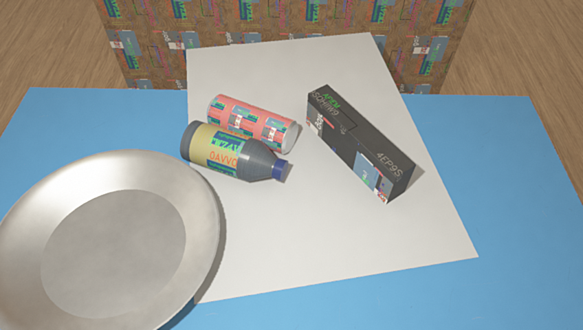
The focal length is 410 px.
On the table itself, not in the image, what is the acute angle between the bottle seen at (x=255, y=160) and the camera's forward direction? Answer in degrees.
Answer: around 69°
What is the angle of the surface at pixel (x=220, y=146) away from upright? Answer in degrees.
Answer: around 63°
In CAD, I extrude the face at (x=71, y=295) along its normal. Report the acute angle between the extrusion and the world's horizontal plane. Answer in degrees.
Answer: around 90°
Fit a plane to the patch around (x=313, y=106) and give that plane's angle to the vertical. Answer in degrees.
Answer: around 0°
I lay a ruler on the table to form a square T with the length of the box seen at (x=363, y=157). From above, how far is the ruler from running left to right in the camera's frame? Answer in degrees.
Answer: around 36°
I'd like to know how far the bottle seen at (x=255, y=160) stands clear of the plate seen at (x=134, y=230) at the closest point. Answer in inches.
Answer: around 0.5 inches
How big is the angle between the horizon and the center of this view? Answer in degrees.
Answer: around 53°
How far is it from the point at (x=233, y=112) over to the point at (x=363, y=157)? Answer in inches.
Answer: around 7.9 inches
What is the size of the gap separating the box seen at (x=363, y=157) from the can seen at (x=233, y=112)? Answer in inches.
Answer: around 1.2 inches
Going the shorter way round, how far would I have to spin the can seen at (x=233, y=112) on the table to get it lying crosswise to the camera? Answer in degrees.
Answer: around 26°
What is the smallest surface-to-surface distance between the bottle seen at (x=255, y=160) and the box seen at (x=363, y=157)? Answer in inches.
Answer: around 3.2 inches
